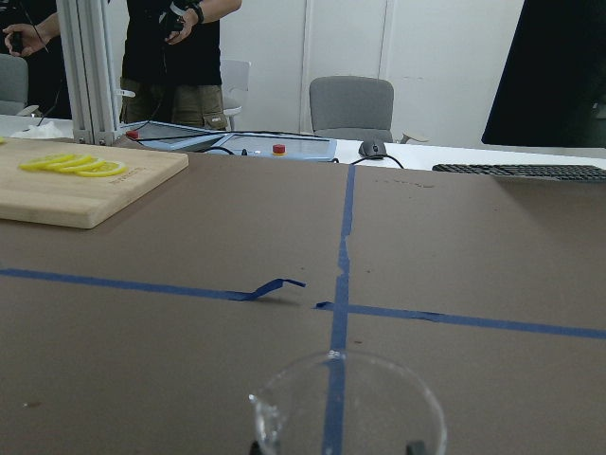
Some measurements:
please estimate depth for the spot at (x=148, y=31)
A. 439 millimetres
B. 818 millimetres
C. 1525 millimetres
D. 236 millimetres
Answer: C. 1525 millimetres
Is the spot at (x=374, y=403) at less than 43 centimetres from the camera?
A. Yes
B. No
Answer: A. Yes
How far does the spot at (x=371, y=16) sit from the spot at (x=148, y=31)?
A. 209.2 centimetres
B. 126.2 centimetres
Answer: B. 126.2 centimetres
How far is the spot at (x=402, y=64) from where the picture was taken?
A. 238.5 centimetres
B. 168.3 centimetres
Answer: A. 238.5 centimetres
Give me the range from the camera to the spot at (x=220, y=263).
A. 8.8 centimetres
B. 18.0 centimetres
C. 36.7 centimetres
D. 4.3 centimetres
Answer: C. 36.7 centimetres
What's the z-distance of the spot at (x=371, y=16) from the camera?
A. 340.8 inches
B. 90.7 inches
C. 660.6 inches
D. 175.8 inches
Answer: B. 90.7 inches
